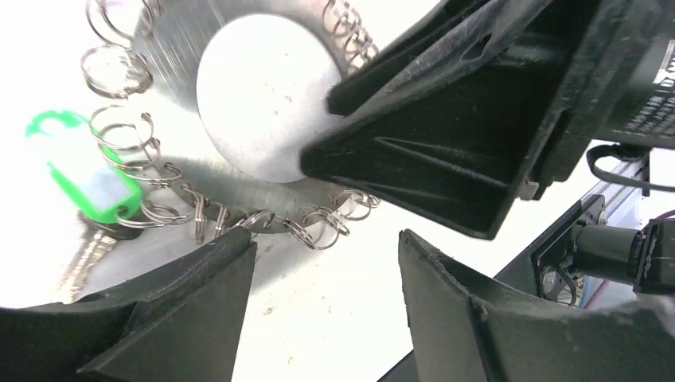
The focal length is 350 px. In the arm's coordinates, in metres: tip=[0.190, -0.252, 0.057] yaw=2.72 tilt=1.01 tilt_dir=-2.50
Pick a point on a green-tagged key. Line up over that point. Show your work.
Green-tagged key: pixel (87, 171)
Going straight down, the gripper lands at: (275, 223)
Error right in the image ≈ -0.082 m
Error up in the image ≈ 0.027 m
Image right, in the arm's axes = (cos(yaw), sin(yaw)) = (cos(2.72), sin(2.72)) = (-0.912, 0.409)
Image up, in the arm's axes = (-sin(yaw), cos(yaw)) = (-0.409, -0.912)
Move = error right × image right + error up × image up = -0.082 × (-0.912, 0.409) + 0.027 × (-0.409, -0.912) = (0.064, -0.058) m
Goal = tip + move = (0.190, -0.252) + (0.064, -0.058) = (0.254, -0.310) m
Distance to move = √(0.064² + (-0.058)²) = 0.086 m
Lined up before the move (within 0.02 m)? 0.086 ≥ 0.02, so no
